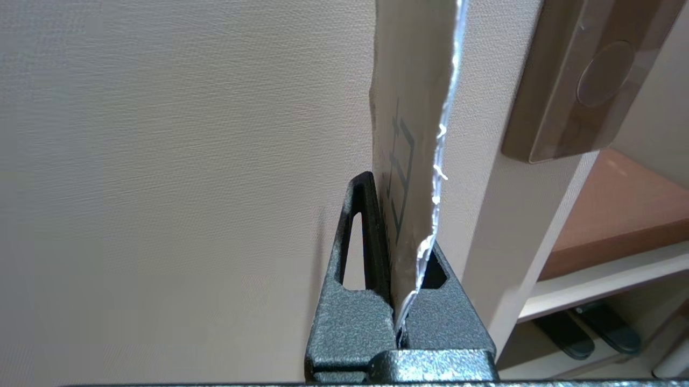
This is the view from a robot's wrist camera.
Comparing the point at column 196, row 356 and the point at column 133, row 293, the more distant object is the point at column 196, row 356.
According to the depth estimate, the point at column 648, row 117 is 79.7 centimetres from the camera.
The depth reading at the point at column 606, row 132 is 21.7 centimetres.
